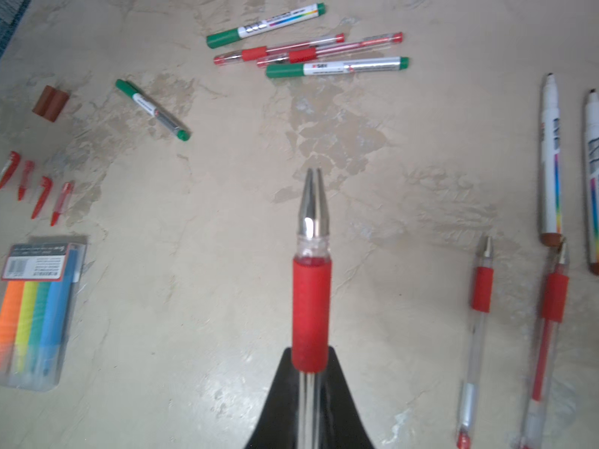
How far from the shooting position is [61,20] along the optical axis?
0.420 metres

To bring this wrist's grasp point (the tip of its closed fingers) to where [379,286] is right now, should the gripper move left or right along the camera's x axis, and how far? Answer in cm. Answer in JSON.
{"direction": "right", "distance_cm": 6.2}

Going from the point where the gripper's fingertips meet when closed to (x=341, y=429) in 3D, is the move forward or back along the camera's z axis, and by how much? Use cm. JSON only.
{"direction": "back", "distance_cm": 3.4}

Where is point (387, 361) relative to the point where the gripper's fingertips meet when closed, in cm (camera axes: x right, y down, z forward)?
(6.4, 4.8, 9.5)

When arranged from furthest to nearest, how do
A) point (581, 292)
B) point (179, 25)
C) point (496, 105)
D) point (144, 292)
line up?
point (179, 25)
point (144, 292)
point (496, 105)
point (581, 292)

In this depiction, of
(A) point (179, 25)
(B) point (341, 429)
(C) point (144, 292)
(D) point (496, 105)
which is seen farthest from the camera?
(A) point (179, 25)

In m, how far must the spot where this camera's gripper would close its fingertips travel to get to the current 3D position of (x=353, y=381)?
0.124

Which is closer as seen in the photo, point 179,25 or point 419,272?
point 419,272

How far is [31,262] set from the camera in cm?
29.1

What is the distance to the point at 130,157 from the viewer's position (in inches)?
12.16

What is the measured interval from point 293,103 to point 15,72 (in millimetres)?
491

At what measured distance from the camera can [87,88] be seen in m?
0.362

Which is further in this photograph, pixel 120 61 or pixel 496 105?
pixel 120 61

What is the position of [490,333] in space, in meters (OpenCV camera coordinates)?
(0.136, 0.072, 0.176)

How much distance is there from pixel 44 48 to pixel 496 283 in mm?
670

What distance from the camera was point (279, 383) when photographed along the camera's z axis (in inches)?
2.98

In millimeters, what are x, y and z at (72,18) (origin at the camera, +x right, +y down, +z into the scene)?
(-362, -309, 413)

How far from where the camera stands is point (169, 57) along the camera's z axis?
33.0 centimetres

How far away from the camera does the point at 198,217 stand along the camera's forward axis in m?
0.264

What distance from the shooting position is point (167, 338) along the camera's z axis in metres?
0.245

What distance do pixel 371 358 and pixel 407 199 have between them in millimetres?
123

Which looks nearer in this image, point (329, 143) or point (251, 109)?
point (329, 143)

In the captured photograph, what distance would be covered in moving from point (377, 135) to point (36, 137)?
0.465 metres

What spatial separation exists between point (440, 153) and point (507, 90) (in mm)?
75

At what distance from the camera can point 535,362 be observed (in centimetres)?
16.5

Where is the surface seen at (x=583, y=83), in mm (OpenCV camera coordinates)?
(226, -105, 191)

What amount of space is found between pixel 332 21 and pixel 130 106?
26.7 centimetres
